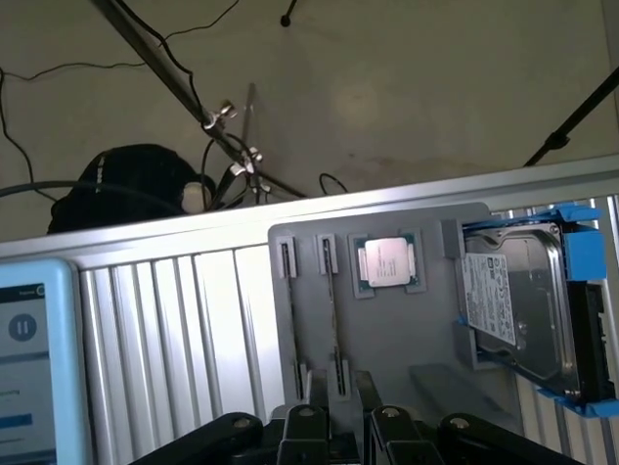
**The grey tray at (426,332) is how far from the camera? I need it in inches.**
Roughly 13.8 inches.

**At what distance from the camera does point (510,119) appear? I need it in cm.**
The camera is 125.2 centimetres from point (510,119).

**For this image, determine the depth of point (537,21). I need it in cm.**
Roughly 127.8 centimetres from the viewpoint.

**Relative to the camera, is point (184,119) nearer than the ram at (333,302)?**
No.

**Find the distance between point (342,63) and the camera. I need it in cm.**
It's about 126.1 centimetres away.

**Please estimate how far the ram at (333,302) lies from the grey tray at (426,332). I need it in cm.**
Estimated: 9.1 centimetres.

